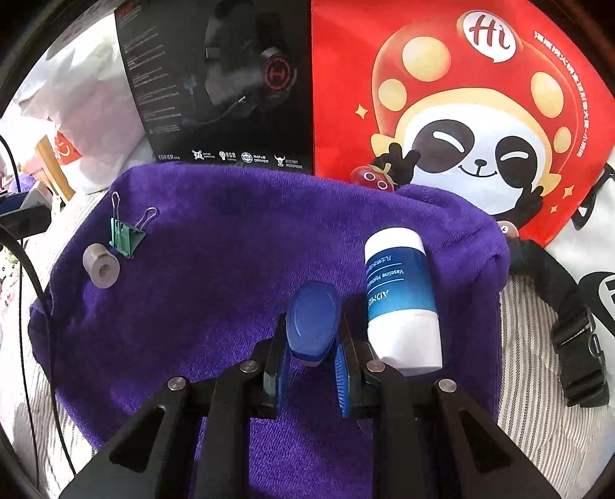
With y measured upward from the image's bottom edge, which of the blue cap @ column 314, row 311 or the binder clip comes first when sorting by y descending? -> The binder clip
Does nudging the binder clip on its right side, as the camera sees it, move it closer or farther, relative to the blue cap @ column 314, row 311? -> Farther
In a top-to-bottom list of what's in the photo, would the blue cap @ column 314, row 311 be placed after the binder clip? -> Yes
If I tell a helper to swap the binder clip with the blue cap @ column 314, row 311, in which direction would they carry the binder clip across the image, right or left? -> Right
